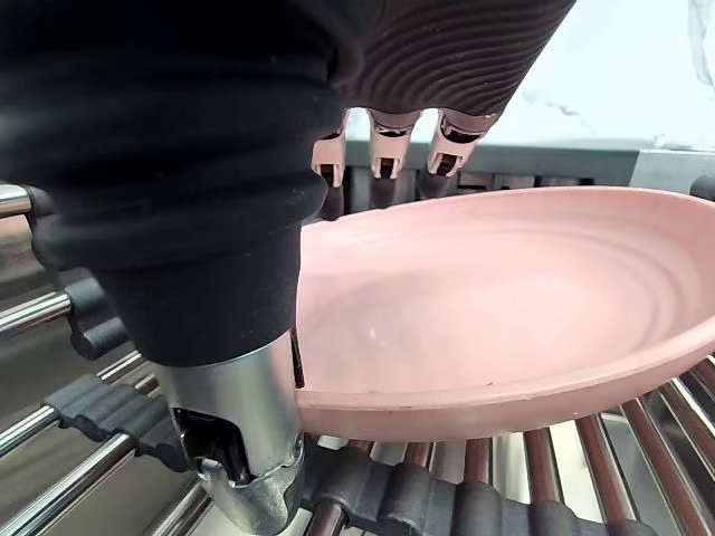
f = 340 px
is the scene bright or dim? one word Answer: bright
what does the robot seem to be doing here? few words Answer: handling a plate on a roll-up rack
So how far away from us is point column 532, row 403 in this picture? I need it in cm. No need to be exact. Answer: 7cm
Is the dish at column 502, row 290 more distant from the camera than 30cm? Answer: No
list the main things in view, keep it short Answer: robot hand, pink plate, metal drying rack, white marbled surface
